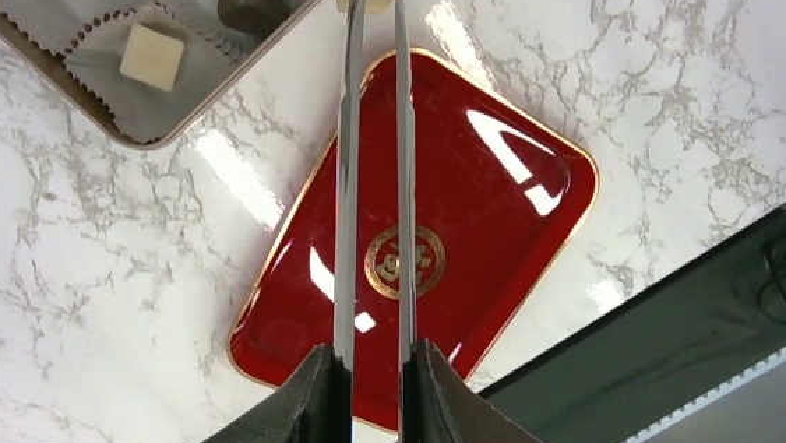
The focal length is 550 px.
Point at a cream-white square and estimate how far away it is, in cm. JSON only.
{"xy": [154, 55], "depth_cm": 28.7}
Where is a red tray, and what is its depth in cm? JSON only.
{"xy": [504, 187], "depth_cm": 35.6}
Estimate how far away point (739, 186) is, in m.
0.378
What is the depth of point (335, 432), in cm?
12.0
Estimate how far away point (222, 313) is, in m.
0.377
